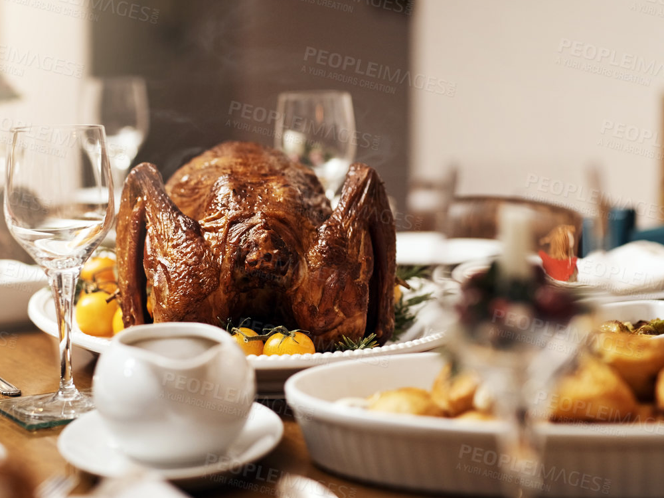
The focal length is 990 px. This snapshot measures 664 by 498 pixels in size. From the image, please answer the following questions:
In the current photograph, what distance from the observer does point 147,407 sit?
2.54ft

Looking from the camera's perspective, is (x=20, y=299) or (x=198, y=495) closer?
(x=198, y=495)

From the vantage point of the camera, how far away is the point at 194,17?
16.7ft

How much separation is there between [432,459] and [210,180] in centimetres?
66

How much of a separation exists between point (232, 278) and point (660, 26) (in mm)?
3667

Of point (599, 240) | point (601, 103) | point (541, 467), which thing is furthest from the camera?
point (601, 103)

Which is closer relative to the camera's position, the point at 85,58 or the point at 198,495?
the point at 198,495

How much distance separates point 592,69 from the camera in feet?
15.1

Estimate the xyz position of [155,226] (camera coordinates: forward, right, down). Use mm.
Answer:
(1179, -211, -27)

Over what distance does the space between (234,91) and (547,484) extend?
4.83 m

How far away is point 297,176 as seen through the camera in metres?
1.31

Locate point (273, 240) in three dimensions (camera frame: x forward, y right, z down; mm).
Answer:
(1160, -68, -10)

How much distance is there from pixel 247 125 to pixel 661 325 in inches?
169

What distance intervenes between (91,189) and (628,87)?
3.85 meters

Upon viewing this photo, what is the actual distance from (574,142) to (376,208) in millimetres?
3560

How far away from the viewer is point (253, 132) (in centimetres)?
540

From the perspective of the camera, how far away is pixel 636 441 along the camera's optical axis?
70 centimetres

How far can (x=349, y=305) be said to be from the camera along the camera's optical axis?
118cm

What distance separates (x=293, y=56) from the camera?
17.6ft

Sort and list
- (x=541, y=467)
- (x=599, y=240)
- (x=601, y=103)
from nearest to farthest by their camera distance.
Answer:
(x=599, y=240), (x=541, y=467), (x=601, y=103)

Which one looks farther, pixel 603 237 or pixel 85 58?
pixel 85 58

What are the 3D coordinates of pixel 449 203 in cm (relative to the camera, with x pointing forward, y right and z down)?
(51, 6, -2)

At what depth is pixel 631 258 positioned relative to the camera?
1567 mm
